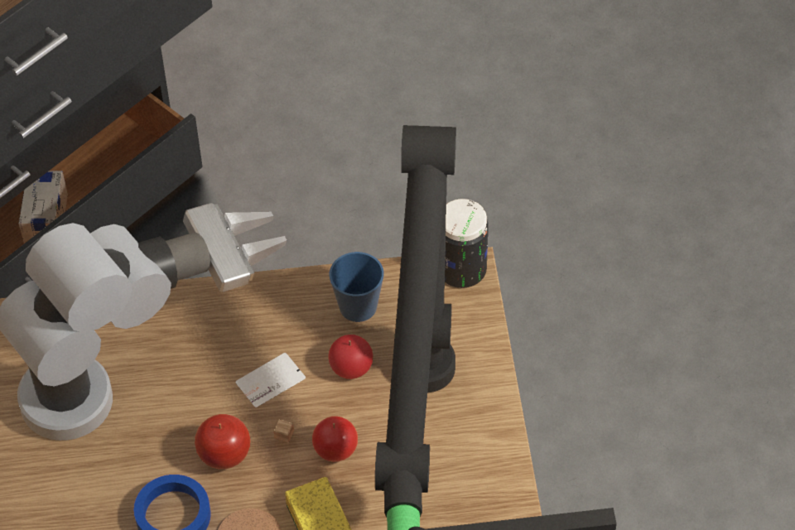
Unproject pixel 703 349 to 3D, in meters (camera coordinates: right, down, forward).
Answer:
(0.547, 0.150, 3.704)

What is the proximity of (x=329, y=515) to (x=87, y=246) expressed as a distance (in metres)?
0.481

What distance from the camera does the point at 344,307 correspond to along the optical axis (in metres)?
2.971

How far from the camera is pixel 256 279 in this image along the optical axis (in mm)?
3048

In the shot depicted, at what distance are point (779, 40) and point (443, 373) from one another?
5.055 feet

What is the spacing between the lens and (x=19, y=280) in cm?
369.1

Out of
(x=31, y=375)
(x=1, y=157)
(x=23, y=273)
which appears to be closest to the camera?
(x=31, y=375)

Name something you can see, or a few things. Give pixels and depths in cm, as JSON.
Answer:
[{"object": "card", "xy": [270, 379], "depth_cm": 294.2}]

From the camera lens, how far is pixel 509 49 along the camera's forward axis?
413.7 centimetres

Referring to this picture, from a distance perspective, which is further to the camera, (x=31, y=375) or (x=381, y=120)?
(x=381, y=120)

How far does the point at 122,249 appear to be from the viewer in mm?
2836

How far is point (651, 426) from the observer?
360.9cm

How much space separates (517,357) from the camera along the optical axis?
3.699 meters

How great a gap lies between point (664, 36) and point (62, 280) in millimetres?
1815

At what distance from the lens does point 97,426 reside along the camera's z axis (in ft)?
9.491

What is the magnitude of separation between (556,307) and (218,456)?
110.6cm

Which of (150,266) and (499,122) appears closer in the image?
(150,266)

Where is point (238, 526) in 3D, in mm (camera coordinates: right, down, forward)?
(-215, 353, 2799)
